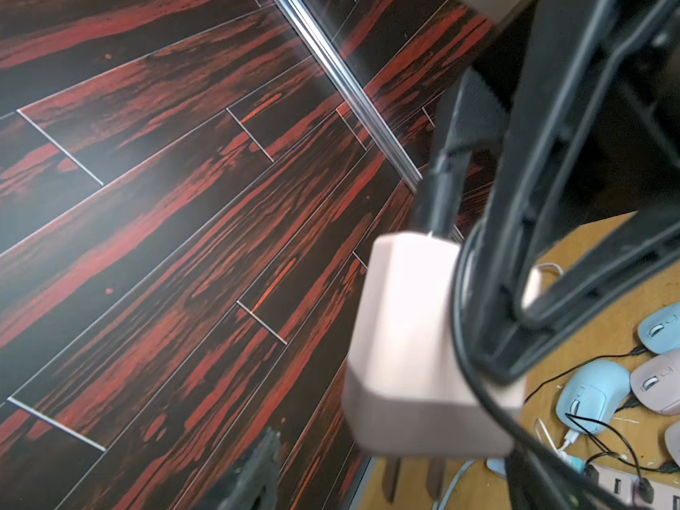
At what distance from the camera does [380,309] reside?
6.7 centimetres

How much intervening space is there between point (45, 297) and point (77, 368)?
0.08 meters

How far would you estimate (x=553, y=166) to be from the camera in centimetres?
5.9

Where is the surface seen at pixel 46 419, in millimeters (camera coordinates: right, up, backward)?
(-317, -170, -392)

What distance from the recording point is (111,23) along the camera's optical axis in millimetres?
513

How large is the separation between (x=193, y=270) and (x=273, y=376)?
0.20 m

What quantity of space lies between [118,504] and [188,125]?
1.600 ft

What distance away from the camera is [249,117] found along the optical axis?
1.991ft

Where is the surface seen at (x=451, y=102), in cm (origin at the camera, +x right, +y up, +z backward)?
(3.7, 4.7, -10.0)

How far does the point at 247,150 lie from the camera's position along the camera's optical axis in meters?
0.59

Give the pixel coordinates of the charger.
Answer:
[411, 343]

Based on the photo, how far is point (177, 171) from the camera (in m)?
0.52

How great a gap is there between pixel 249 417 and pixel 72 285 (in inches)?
10.92

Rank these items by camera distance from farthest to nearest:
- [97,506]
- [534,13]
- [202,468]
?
[202,468]
[97,506]
[534,13]

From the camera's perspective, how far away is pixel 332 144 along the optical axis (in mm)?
707

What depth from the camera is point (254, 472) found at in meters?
0.08

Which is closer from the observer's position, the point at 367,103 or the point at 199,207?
the point at 199,207

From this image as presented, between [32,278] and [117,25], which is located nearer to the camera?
[32,278]
